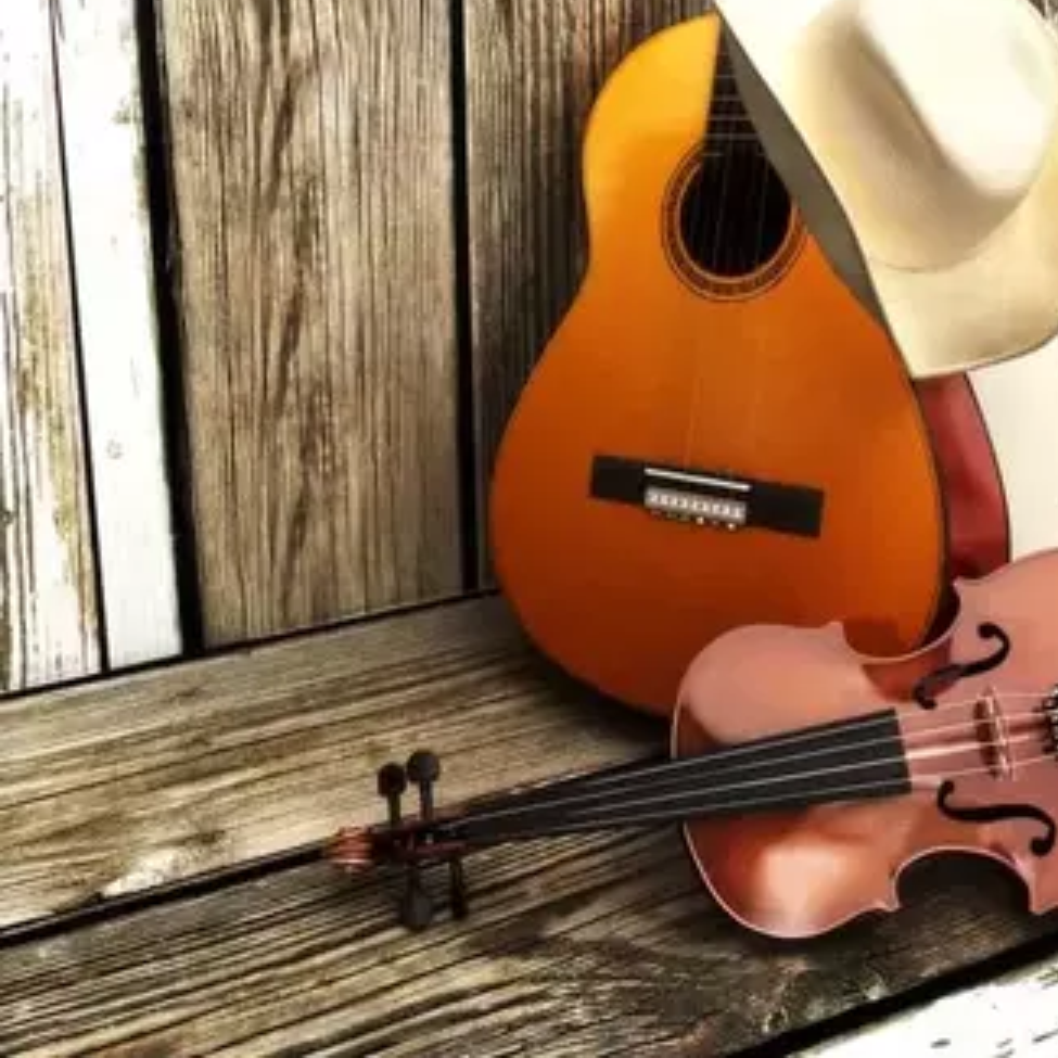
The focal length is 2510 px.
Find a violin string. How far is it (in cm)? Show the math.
Location: (792, 743)
Edges: (506, 795), (1040, 704)
Apparent size = √((1040 - 506)² + (795 - 704)²) = 542 px
Physical size ≈ 35.6 cm
Depth = focal length × physical size / apparent size = 2510 × 35.6 / 542 = 164.9 cm
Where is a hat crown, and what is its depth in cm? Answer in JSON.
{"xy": [958, 86], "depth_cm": 159.3}
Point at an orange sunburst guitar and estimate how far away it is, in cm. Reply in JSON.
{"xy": [724, 284], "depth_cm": 185.3}
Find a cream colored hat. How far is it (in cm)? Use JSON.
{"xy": [922, 141], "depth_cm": 160.2}
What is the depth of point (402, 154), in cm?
202.1
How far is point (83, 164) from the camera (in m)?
1.914
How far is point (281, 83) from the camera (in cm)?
196.2
